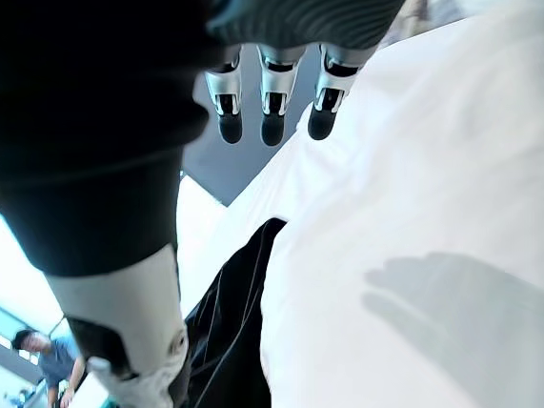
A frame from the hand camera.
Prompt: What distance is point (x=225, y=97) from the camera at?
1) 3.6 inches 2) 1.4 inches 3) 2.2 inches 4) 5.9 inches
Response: 4

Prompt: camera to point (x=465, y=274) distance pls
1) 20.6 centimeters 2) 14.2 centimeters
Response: 2

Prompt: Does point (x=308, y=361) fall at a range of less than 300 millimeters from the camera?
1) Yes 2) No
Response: 1

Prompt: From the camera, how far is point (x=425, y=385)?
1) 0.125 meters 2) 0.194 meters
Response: 1

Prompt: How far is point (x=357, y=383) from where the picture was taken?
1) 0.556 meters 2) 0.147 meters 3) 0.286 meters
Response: 2

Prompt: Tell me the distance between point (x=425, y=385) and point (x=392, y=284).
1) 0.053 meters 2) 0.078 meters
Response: 1

